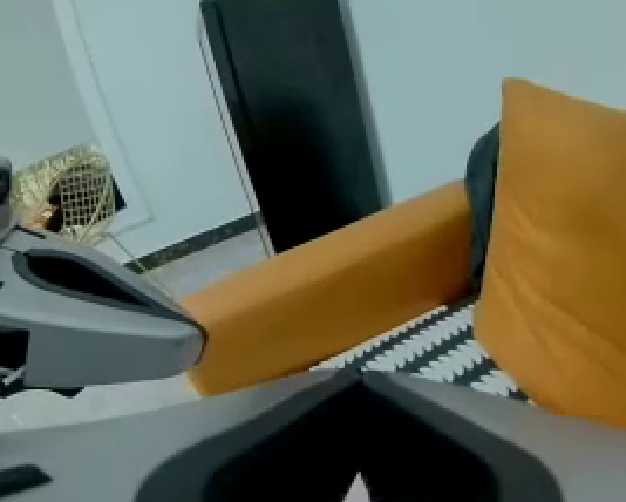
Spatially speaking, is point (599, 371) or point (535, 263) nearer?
point (599, 371)

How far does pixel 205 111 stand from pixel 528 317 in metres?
1.605

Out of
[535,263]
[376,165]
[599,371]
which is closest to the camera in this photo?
[599,371]

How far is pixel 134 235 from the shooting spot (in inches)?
69.31

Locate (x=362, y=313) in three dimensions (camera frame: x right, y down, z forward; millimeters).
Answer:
(73, 95, 535)

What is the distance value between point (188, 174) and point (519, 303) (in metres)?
1.627

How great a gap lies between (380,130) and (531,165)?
63.6 cm

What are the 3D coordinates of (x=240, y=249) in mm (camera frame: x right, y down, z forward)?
(-371, -2, 1823)

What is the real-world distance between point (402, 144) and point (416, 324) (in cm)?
48.9

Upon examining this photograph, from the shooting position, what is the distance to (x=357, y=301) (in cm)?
52.5

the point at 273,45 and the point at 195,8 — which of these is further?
the point at 195,8

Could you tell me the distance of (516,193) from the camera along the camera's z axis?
1.091 feet

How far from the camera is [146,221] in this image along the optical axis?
1742mm

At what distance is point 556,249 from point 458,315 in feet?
0.863

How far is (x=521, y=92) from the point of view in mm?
305

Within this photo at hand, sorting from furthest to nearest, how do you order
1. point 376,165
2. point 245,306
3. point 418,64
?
1. point 376,165
2. point 418,64
3. point 245,306

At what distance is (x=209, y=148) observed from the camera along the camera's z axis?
5.418ft

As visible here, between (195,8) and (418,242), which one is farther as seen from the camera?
(195,8)

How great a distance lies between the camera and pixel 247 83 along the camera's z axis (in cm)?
79.3

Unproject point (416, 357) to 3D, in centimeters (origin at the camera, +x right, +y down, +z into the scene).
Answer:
(14.0, 15.3, 48.3)

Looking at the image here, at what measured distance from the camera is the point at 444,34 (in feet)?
1.764

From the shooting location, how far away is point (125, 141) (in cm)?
155.4

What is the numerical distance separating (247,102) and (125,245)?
129.4cm
